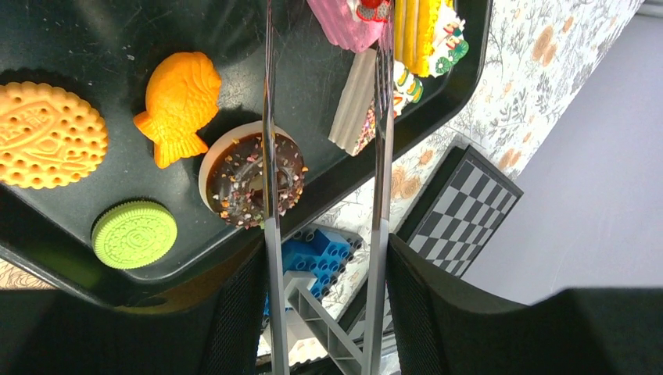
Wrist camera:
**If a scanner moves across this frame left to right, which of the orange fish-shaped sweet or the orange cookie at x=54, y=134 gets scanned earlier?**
the orange cookie

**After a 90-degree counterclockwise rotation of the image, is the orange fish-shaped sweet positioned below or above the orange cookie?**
above

